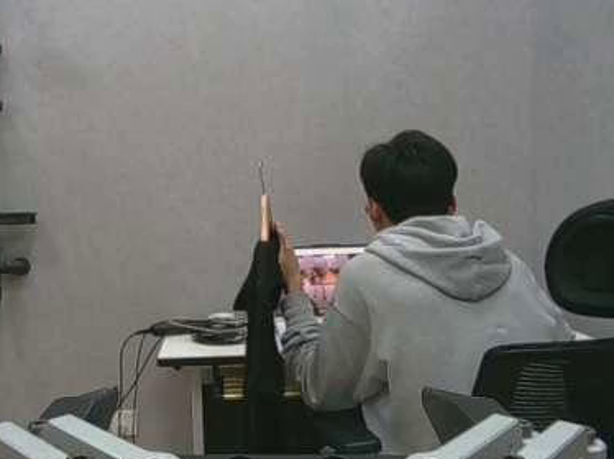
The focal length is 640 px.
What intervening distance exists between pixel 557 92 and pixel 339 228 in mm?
828

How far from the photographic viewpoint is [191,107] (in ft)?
7.176

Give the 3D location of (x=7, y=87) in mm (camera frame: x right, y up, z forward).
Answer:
(-1012, 482, 2099)

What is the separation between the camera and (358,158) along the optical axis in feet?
7.382

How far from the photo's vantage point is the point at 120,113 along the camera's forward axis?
215.5 centimetres

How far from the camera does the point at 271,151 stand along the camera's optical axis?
2230 mm

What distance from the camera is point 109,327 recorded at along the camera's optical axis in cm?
217.8

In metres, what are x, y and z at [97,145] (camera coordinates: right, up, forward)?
(-0.714, 0.289, 2.148)

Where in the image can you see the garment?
(260,292)

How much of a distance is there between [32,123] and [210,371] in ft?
3.391

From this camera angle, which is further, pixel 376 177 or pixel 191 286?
pixel 191 286

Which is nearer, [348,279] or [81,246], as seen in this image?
[348,279]

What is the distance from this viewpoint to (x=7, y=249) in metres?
2.118

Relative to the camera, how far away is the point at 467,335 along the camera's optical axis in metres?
1.174

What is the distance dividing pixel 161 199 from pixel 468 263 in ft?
4.186

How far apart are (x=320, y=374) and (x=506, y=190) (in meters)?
1.330

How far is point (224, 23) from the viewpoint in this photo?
2.190m

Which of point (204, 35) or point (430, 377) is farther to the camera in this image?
point (204, 35)
